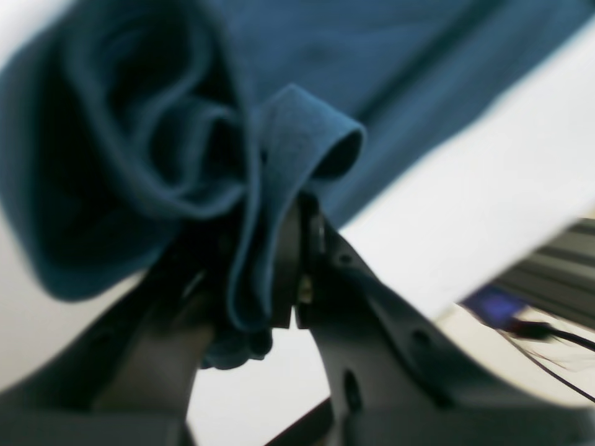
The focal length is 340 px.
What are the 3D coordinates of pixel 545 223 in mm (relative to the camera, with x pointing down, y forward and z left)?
(1, 231, -159)

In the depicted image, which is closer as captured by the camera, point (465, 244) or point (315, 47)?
point (315, 47)

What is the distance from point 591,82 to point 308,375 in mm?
247

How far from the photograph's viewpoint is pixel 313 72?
0.167m

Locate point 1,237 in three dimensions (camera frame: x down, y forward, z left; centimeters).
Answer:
(0.7, 15.6, 15.0)

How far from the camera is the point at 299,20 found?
0.161 metres

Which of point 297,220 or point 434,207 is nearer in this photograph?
point 297,220

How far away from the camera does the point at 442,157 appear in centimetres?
20.4

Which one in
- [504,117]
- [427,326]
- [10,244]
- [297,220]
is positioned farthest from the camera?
[504,117]

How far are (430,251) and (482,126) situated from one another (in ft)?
0.255

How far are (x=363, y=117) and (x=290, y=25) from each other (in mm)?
56

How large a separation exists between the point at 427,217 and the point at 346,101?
3.47 inches

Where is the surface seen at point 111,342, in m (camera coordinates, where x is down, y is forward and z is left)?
(0.022, 0.058, 0.034)

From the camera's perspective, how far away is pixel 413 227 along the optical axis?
210 mm

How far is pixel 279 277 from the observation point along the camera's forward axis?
3.67 inches

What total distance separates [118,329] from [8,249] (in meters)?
0.148

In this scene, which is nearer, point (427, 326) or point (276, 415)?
point (427, 326)

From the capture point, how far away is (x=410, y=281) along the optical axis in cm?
21.3

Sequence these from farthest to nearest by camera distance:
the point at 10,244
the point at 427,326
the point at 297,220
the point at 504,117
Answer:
the point at 504,117 > the point at 10,244 > the point at 297,220 > the point at 427,326

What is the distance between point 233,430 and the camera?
195 millimetres

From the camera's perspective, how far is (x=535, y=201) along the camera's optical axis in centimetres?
22.6

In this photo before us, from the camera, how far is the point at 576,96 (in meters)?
0.219

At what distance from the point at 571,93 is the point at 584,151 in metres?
0.038
